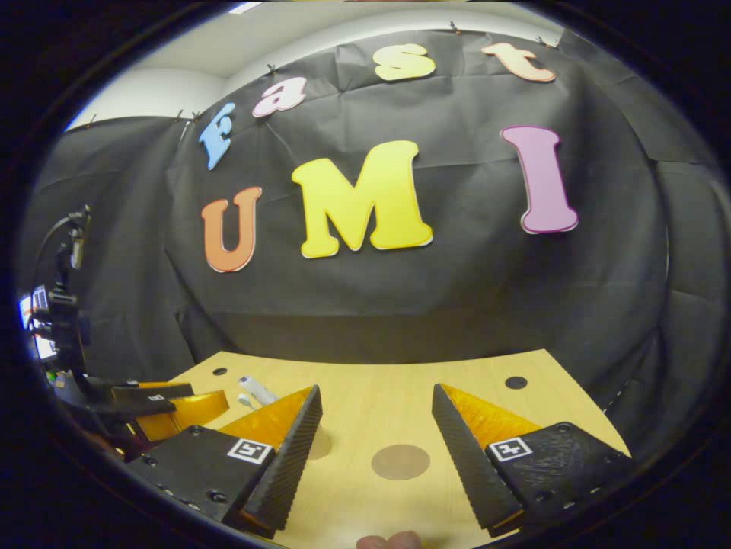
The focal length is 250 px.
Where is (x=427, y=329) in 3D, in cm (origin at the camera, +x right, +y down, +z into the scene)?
(14.9, 15.0, 55.8)

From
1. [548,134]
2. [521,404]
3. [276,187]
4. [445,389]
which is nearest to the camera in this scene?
[445,389]

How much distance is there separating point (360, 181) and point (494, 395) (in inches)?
25.06

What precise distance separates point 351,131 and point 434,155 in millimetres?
253

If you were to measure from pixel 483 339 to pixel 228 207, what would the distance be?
894 millimetres

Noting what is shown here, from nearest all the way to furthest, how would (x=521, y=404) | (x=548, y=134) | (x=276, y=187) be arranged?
(x=521, y=404)
(x=548, y=134)
(x=276, y=187)

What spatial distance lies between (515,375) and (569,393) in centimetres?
14.7

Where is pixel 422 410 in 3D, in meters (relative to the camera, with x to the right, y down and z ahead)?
(0.105, 0.293, 0.387)

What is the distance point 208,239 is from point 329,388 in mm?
697

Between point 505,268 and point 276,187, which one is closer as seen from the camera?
point 505,268

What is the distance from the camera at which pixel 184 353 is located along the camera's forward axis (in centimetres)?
77.9

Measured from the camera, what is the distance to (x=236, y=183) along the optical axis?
69.8 centimetres

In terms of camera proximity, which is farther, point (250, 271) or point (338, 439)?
point (250, 271)

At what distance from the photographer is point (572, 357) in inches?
17.59

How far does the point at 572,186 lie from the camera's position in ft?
1.274

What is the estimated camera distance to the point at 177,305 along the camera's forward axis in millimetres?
810

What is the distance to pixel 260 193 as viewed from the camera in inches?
26.53

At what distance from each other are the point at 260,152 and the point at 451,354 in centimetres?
90.2

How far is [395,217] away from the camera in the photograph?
561mm

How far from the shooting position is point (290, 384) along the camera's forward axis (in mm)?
533

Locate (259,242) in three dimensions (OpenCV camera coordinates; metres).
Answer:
(-0.320, -0.109, 0.679)

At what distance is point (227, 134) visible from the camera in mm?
694

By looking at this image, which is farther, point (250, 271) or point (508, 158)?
point (250, 271)
